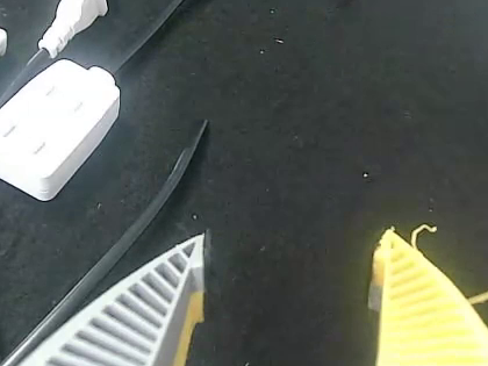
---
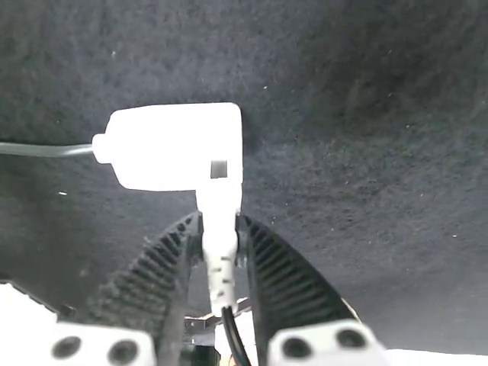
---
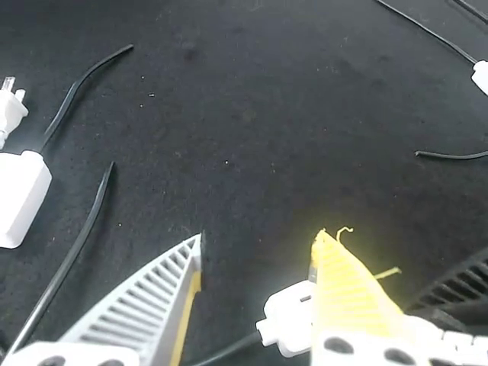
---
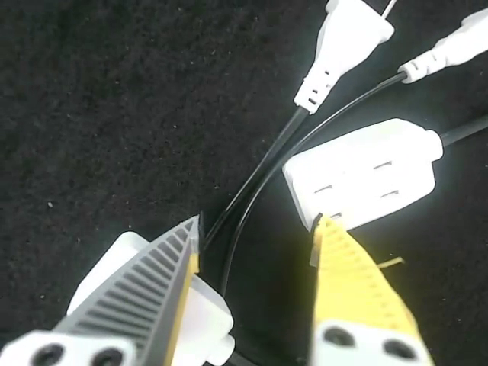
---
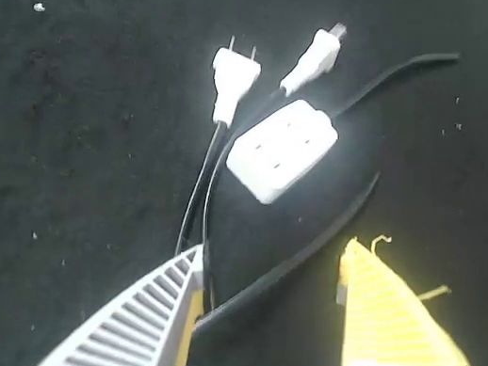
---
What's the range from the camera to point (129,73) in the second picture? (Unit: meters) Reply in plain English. Close to 0.121m.
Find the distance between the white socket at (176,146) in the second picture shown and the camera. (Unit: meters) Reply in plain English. 0.130m, roughly.
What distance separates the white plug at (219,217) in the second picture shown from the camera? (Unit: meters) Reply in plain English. About 0.121m from the camera.
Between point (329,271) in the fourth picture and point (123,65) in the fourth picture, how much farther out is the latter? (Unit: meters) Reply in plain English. About 0.024m.
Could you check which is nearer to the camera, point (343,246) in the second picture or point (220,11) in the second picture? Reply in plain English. Point (220,11) in the second picture, by the look of it.
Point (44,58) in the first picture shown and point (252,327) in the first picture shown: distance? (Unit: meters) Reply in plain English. Somewhere around 0.135m.
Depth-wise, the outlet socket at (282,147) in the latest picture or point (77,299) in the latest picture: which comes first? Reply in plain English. The nearer one is point (77,299) in the latest picture.
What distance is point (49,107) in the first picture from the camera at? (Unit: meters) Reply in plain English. That's 0.188m.
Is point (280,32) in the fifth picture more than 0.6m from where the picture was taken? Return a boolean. False
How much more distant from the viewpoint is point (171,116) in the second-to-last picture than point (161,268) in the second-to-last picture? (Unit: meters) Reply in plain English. About 0.024m.
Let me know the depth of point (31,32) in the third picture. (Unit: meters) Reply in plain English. Close to 0.283m.
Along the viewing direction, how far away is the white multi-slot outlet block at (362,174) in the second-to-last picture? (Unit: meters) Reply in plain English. 0.115m.
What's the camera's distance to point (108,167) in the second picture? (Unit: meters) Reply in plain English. Depth: 0.153m.
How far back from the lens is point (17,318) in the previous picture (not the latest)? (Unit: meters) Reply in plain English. Looks like 0.132m.
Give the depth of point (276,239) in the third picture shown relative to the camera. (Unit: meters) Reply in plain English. Roughly 0.207m from the viewpoint.
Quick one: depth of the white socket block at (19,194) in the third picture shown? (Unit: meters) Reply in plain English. Its depth is about 0.184m.
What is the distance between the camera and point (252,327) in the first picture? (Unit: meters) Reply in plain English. The depth is 0.189m.
